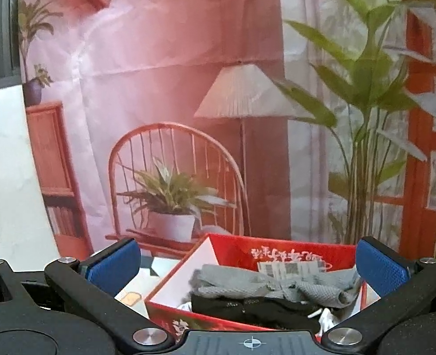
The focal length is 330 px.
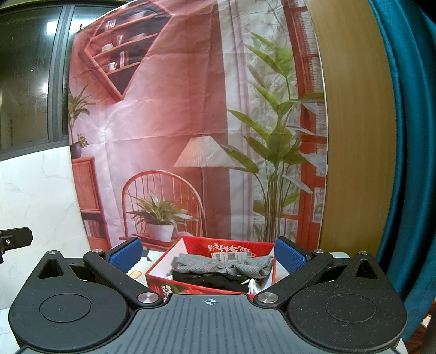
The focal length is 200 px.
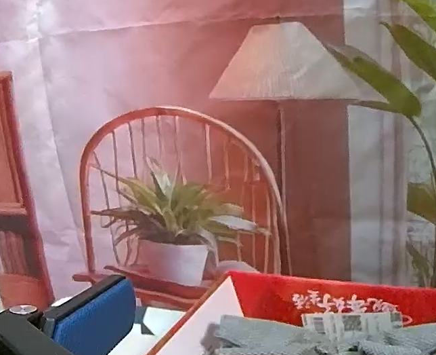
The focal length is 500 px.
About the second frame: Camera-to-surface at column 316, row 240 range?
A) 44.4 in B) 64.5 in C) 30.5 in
C
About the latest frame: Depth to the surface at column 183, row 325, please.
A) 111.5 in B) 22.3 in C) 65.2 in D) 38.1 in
B
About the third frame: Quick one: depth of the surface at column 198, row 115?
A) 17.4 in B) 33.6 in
B
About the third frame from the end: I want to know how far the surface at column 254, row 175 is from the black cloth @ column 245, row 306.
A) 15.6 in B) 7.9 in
A
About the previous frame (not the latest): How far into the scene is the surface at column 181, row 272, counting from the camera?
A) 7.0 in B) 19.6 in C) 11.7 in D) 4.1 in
B
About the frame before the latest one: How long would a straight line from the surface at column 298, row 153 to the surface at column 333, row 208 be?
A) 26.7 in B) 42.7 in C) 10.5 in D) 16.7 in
C
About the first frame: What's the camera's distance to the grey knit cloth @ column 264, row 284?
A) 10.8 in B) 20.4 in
B
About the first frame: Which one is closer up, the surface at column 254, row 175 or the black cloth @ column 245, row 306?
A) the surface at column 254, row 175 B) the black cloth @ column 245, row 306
B
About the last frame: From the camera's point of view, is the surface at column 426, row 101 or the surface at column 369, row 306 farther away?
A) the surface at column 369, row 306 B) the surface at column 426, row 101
B
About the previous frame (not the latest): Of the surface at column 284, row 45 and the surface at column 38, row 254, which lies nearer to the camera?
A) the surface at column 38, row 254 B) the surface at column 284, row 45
B
